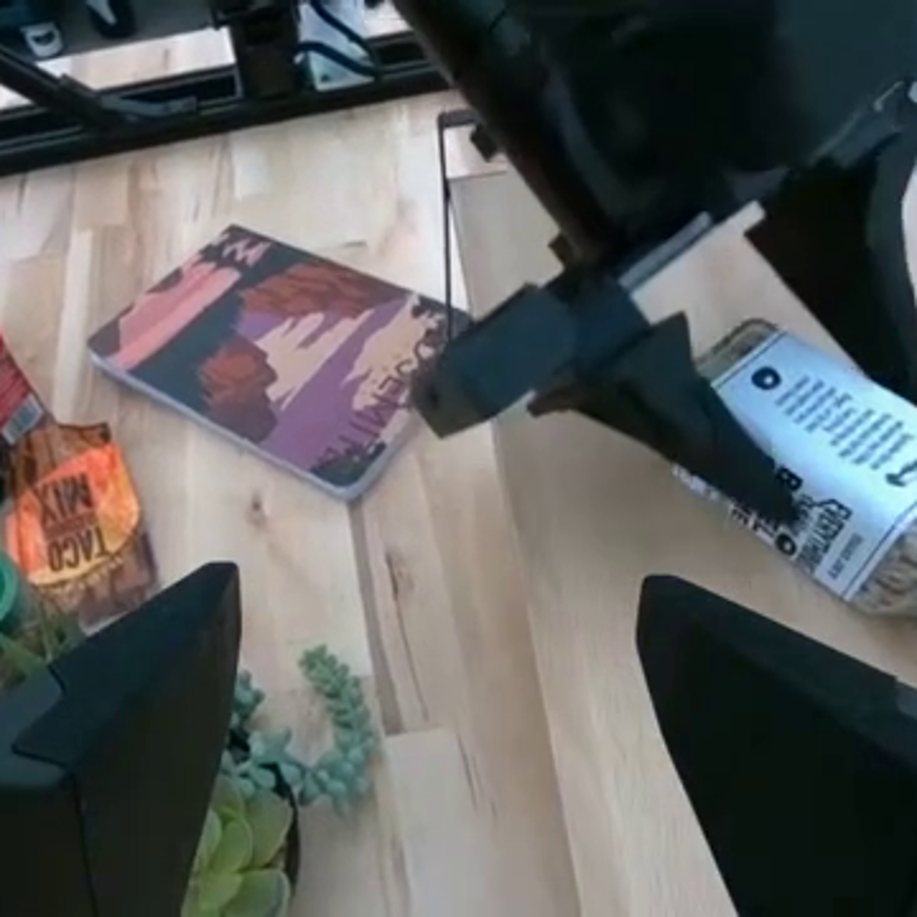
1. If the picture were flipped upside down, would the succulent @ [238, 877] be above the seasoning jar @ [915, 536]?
Yes.
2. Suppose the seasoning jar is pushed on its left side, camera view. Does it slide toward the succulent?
No.
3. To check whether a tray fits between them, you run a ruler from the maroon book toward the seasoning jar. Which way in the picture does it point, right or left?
Right.
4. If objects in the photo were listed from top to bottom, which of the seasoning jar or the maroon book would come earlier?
The maroon book.
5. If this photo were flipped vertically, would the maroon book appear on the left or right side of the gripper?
Left.
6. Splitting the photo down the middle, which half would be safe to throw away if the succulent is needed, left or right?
Right.
